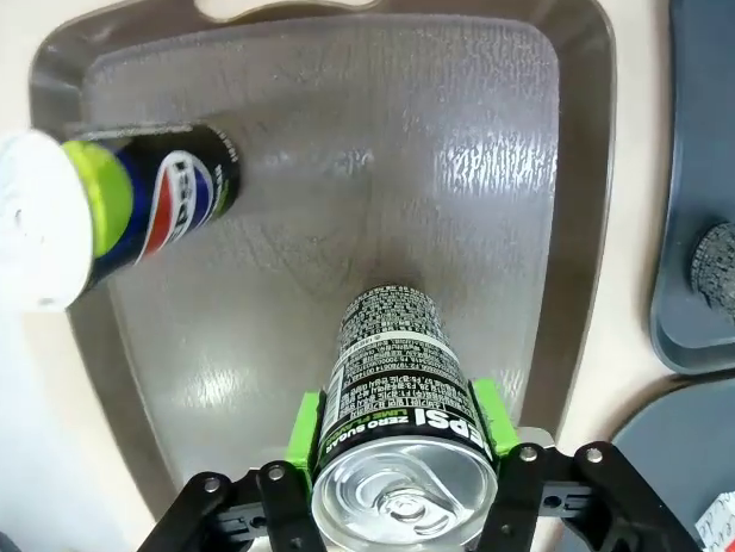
Question: Please tell me the depth of point (166, 97) as seen from the camera. In centimetres, please. Leave out the unit.
Answer: 18.7

Question: What depth does the camera see point (101, 239) at (centimetres)? Leave out the unit.
Answer: 9.5

Question: How far away does point (546, 383) sit from the point where this was shot (centimetres)? Leave out the unit.
Answer: 23.0

Question: How far is point (705, 159) from me, looking through this camera (centimetres)? Leave out the unit.
Answer: 18.3

